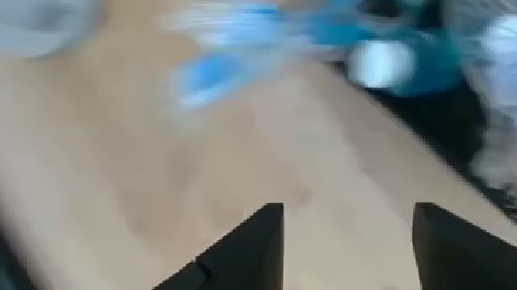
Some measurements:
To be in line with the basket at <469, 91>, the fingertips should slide 0.094 m right.
